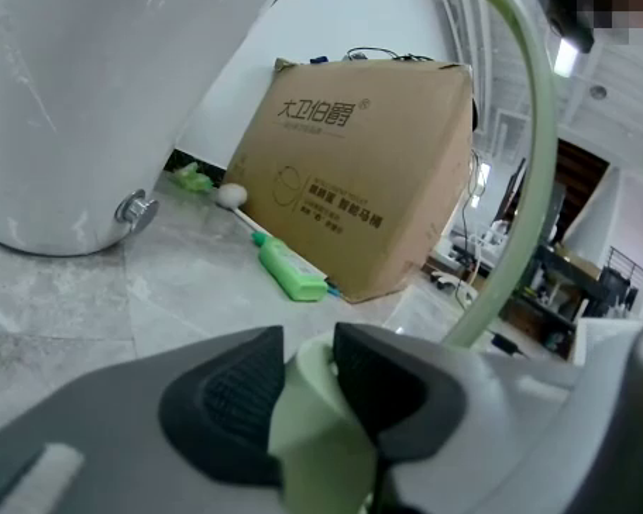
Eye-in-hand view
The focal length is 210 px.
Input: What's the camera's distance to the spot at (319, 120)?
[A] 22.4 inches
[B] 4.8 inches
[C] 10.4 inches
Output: [A]
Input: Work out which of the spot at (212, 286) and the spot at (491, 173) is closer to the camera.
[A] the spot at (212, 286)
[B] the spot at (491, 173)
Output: [A]
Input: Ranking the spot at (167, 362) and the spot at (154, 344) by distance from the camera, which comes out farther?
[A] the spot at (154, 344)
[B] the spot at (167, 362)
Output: [A]
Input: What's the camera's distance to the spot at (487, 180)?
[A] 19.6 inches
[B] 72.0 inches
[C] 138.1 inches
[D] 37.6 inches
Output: [C]
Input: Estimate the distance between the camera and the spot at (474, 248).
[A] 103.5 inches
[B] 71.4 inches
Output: [B]
